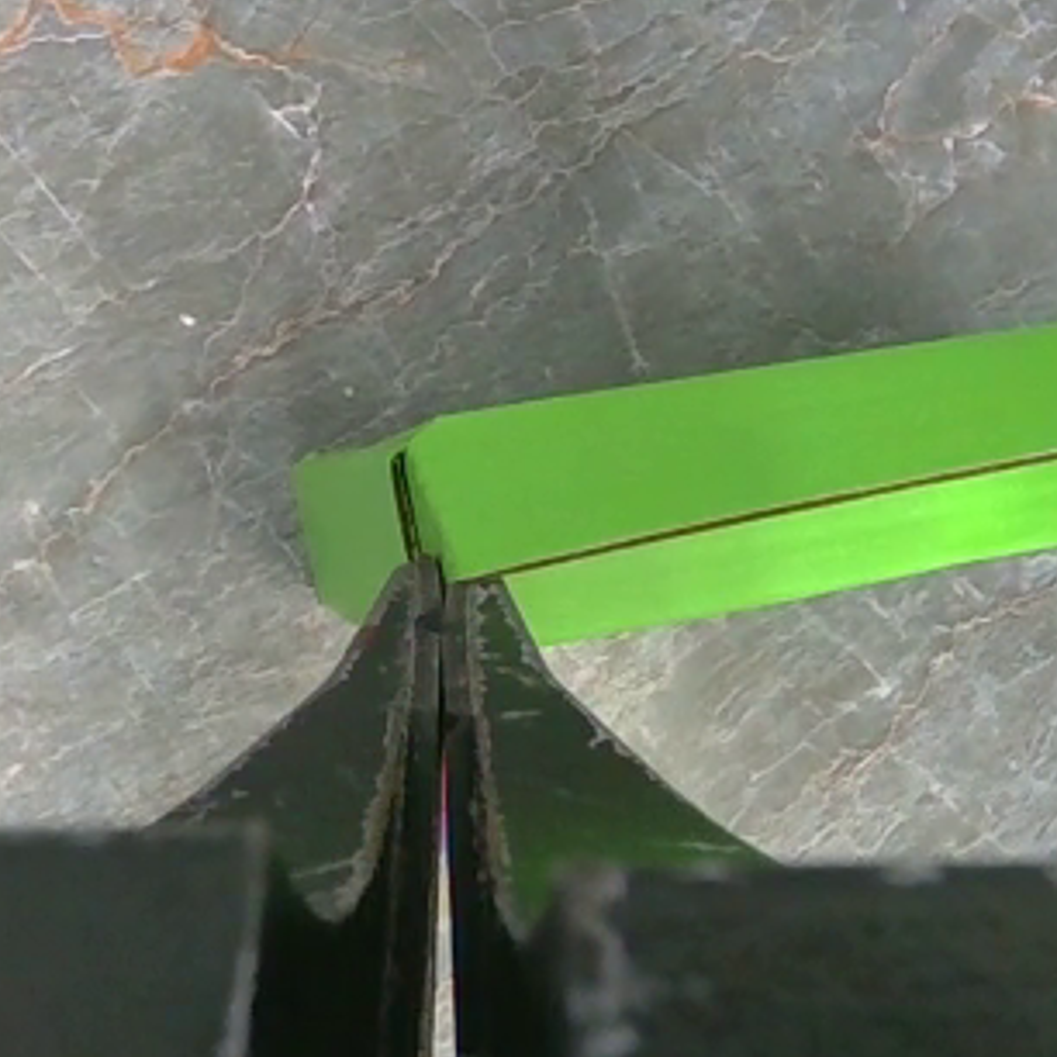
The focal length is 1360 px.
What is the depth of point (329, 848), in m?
0.08
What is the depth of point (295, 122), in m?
0.23
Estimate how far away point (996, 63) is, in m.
0.26
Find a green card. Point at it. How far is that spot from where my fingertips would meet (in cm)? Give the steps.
Where the fingertips would meet: pixel (442, 605), depth ~ 14.9 cm
Green card: pixel (799, 478), depth ~ 15.0 cm
Ahead = object depth - fingertip depth = 15.0 - 14.9 = 0.1 cm
Right of the fingertips ~ 3.9 cm
Down from the fingertips ~ -1.4 cm
Total distance = sqrt(ahead**2 + right**2 + down**2) = sqrt(0.1**2 + 3.9**2 + (-1.4)**2) = 4.1 cm
